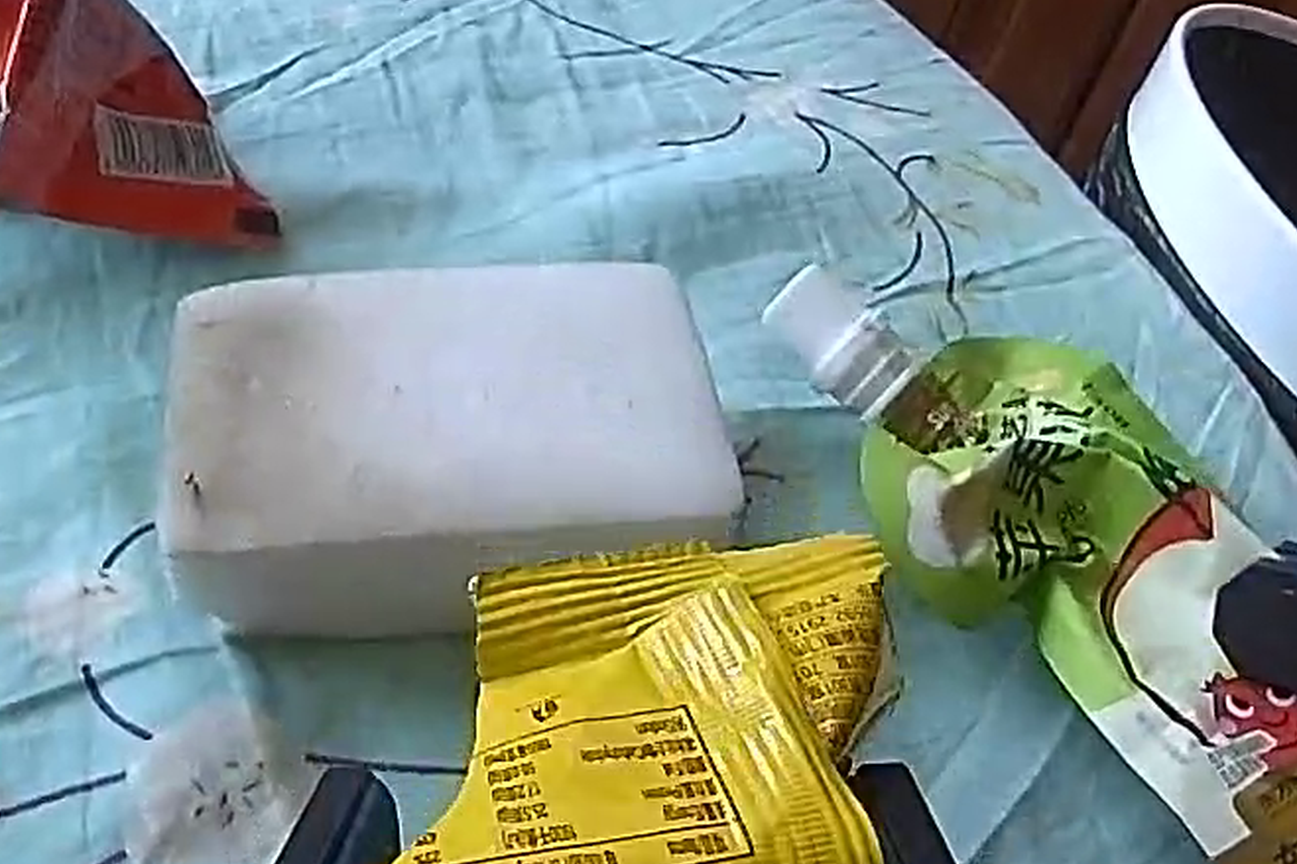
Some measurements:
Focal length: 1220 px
Operator: Which one, the white foam block seen at (447, 435) or the yellow snack wrapper seen at (664, 831), is not the rightmost of the two?
Robot: the white foam block
Operator: Which way should the wrist shift in the image, right or left, to go from hovering above the white foam block seen at (447, 435) to hovering above the yellow snack wrapper seen at (664, 831)?
Robot: right
Operator: A gripper starting at the camera moves straight at a fixed speed. Which of the red wrapper seen at (85, 103) or the yellow snack wrapper seen at (664, 831) takes more time to reach?
Robot: the red wrapper
Operator: Treating the image as a 2D array with row 0 at the bottom, is the red wrapper seen at (85, 103) in a lower-numbered row than the yellow snack wrapper seen at (664, 831)?
Robot: no
